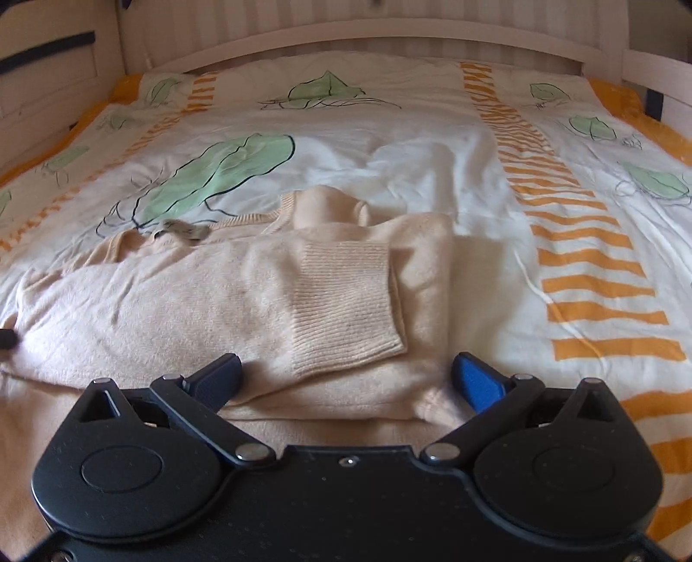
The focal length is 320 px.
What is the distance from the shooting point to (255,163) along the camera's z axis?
37.4 centimetres

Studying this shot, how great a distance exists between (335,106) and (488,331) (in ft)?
2.057

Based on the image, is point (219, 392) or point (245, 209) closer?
point (219, 392)

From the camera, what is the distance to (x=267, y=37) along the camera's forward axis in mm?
820

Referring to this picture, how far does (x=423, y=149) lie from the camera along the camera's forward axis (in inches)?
14.07

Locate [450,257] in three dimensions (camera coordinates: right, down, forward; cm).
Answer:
(5.6, -1.5, 17.3)

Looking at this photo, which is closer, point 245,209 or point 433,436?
point 433,436

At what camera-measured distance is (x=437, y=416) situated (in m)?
0.110

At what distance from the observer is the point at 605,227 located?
0.208 metres

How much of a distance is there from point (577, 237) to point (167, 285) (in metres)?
0.292

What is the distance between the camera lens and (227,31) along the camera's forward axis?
0.844 meters

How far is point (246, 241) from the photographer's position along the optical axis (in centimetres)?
19.8

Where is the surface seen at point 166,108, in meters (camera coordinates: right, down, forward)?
(-0.604, -0.576, 0.827)

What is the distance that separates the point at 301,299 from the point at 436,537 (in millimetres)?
130

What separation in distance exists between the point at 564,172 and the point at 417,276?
30.9 cm

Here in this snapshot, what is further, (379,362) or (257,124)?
(257,124)

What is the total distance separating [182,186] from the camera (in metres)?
0.396
